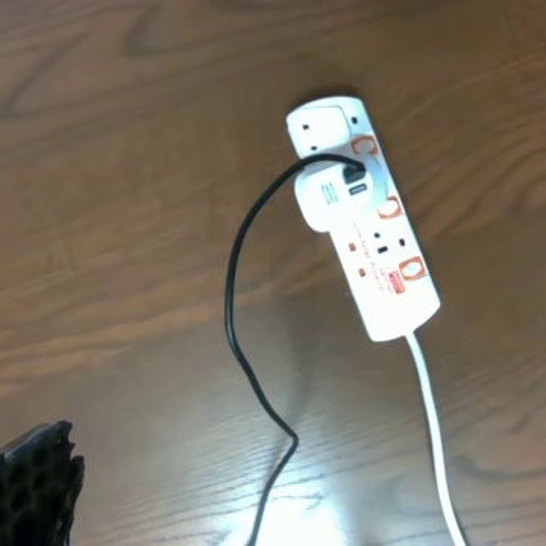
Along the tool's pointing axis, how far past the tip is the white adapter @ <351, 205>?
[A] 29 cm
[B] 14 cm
A
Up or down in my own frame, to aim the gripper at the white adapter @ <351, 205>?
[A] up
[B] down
B
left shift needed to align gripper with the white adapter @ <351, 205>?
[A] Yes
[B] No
B
